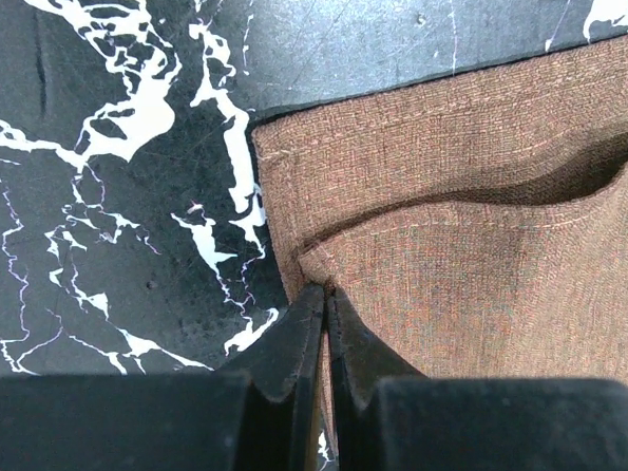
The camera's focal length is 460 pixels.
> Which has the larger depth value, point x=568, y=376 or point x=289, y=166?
Point x=568, y=376 sits farther back.
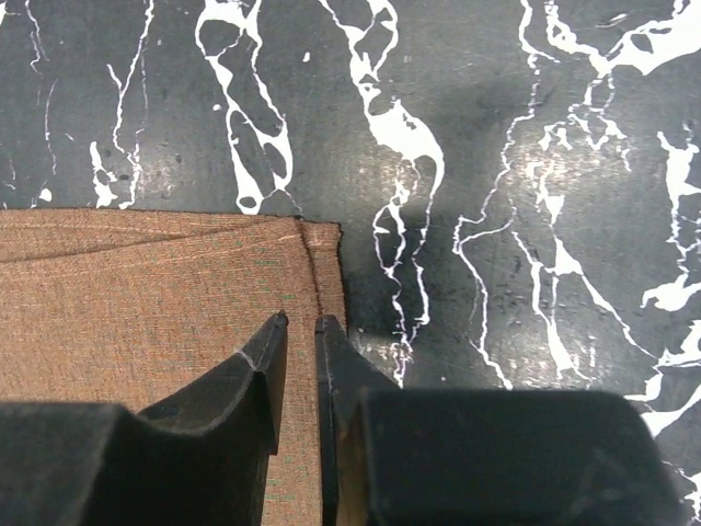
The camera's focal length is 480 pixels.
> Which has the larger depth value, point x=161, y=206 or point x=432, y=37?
Point x=161, y=206 sits farther back.
